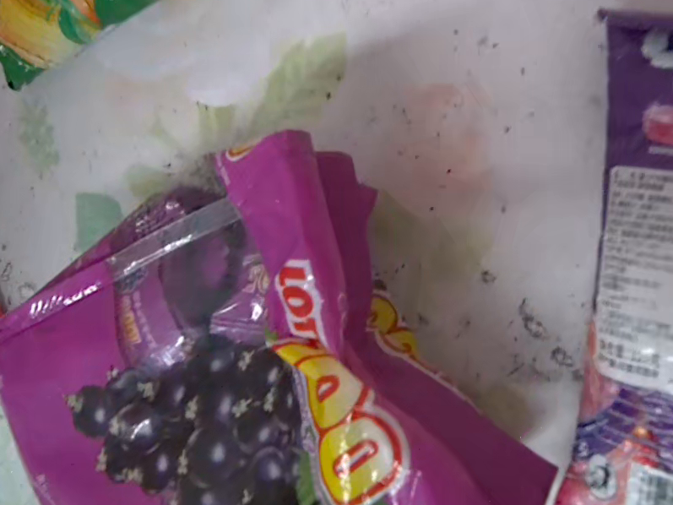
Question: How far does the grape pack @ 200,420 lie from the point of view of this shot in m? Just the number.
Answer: 0.186

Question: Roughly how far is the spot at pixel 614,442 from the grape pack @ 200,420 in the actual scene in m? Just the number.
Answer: 0.120

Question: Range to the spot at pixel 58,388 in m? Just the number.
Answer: 0.214

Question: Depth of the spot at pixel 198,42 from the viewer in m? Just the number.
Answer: 0.259

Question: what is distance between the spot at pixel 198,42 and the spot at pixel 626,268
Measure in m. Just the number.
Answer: 0.196

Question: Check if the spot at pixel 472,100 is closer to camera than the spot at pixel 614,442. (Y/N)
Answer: N

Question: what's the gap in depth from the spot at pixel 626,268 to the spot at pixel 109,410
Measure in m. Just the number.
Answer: 0.052

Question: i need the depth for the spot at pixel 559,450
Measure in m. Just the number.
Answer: 0.192

